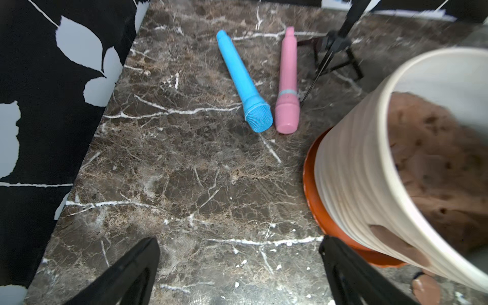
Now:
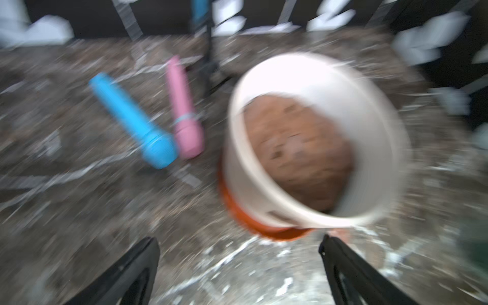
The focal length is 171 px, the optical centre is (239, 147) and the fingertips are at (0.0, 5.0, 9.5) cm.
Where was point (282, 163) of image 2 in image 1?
[408, 180]
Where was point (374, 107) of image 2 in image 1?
out of view
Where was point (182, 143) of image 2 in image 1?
[280, 117]
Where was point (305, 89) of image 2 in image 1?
[467, 104]
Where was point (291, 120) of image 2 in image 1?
[431, 134]
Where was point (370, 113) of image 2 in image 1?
out of view
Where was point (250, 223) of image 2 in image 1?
[321, 222]
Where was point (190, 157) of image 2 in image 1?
[284, 132]
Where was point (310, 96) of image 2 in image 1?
[469, 114]
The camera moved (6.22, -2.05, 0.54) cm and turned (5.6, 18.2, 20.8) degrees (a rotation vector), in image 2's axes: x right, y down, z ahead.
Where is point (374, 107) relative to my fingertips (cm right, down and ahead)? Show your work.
Match in image 1: out of view, so can't triangulate
Estimated depth ~ 22.1 cm
Right of the camera ~ 17.4 cm
Down from the camera ~ -4.9 cm
Offset = (right, down, depth) - fingertips = (17.4, -4.9, 22.1) - (0.0, 5.0, 9.5) = (17.4, -9.9, 12.6) cm
Is that point where the fingertips would close? no
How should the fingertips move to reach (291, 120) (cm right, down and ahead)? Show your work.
Match in image 1: (431, 134)
Lens distortion: small
Without the rotation = (431, 134) rotated by (-5.6, -18.2, -20.8) degrees = (328, 109)
Disparity in x = 328 - 291 = 37 px
Pixels from centre = 328 - 239 = 89 px
Depth = (focal length * move right - pixels from centre * move ahead) / disparity = (171 * 6.22 - 89 * 0.54) / 37 = (1063.62 - 48.06) / 37 = 1015.56 / 37 = 27.4 cm
Right of the camera ~ 8.2 cm
Down from the camera ~ -4.2 cm
Offset = (right, down, depth) - fingertips = (8.2, -4.2, 27.4) - (0.0, 5.0, 9.5) = (8.2, -9.2, 17.9) cm
Is that point where the fingertips would close? no
